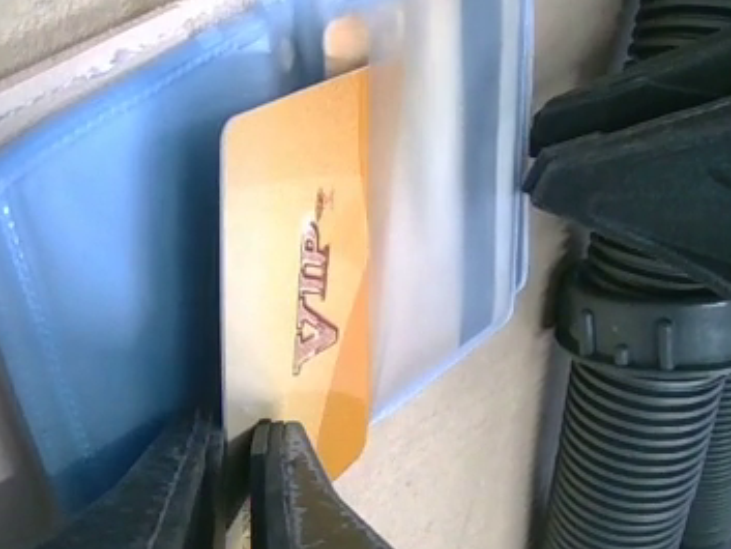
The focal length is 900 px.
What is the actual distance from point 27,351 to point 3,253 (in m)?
0.014

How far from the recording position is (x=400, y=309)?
0.616 ft

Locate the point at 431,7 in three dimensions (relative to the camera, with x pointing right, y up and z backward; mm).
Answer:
(12, 50, -169)

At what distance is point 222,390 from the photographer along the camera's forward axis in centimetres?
14.1

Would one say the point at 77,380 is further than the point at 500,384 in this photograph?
No

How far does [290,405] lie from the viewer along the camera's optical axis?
0.157 metres

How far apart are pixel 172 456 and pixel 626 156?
0.402 ft

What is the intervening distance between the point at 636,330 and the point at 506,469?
0.232 ft

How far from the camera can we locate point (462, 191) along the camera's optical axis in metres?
0.196

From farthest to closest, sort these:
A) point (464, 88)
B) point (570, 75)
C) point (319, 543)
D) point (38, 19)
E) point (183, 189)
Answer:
point (570, 75)
point (464, 88)
point (183, 189)
point (38, 19)
point (319, 543)

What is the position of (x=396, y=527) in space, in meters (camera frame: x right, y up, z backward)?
(0.008, -0.069, -0.243)

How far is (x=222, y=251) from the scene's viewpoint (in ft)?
0.437

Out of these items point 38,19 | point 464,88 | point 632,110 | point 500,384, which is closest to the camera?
point 38,19

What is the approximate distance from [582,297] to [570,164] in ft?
0.264

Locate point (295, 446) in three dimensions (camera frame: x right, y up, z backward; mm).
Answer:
(-10, -23, -121)

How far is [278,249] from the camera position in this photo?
143 millimetres

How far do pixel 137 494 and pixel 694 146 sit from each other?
0.458 feet

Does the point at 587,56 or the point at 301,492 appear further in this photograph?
the point at 587,56

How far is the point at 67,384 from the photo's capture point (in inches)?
4.73

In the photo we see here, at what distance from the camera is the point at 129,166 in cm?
12.3

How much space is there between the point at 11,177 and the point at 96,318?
2.5 cm

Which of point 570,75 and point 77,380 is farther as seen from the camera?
point 570,75

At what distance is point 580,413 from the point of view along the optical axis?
0.293 m
